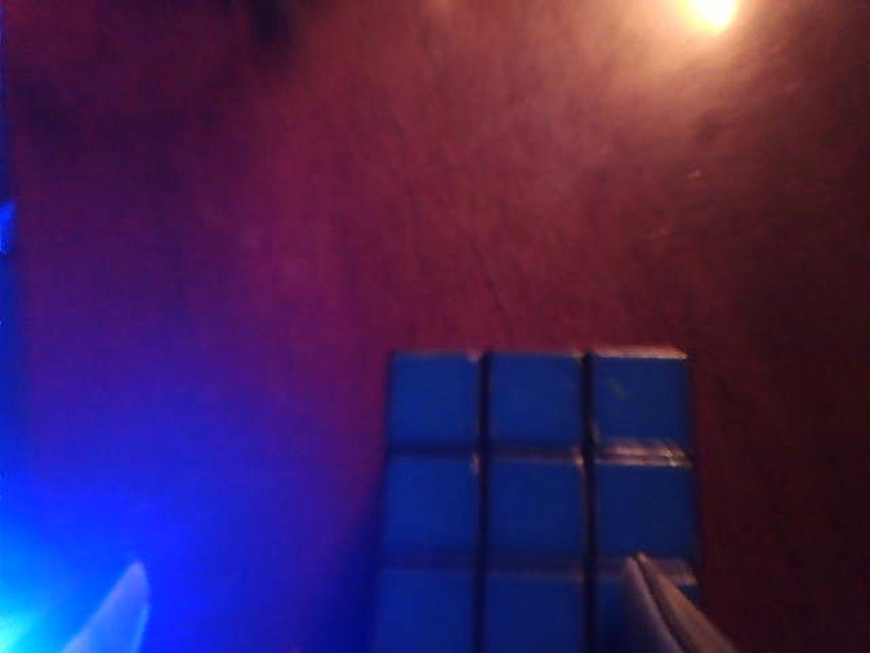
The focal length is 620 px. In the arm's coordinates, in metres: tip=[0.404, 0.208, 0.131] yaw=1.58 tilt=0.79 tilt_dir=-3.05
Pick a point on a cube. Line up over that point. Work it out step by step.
Cube: at (537, 491)
Spot straight below the gripper: (401, 552)
Gap right in the picture ≈ 0.024 m
Gap up in the picture ≈ 0.011 m
Picture right, in the arm's axes = (cos(yaw), sin(yaw)) = (cos(1.58), sin(1.58)) = (-0.009, 1.000)
Picture up, in the arm's axes = (-sin(yaw), cos(yaw)) = (-1.000, -0.009)
Move = gap right · picture right + gap up · picture up = 0.024 · (-0.009, 1.000) + 0.011 · (-1.000, -0.009) = (-0.011, 0.024) m
Goal = tip + move = (0.404, 0.208) + (-0.011, 0.024) = (0.393, 0.232) m
Distance to move = √((-0.011)² + 0.024²) = 0.026 m
Lined up before the move (within 0.02 m)? 0.026 ≥ 0.02, so no
